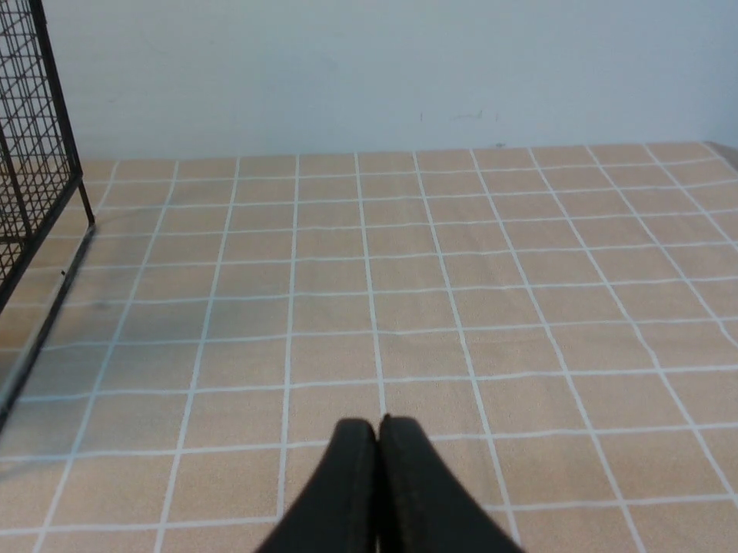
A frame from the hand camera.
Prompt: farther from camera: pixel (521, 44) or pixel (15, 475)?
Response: Pixel (521, 44)

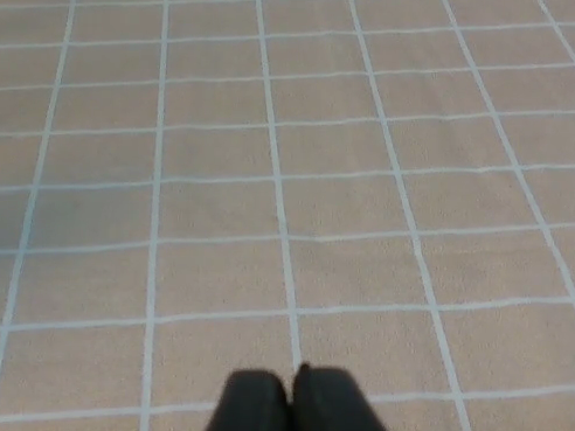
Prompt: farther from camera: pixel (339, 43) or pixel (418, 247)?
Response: Pixel (339, 43)

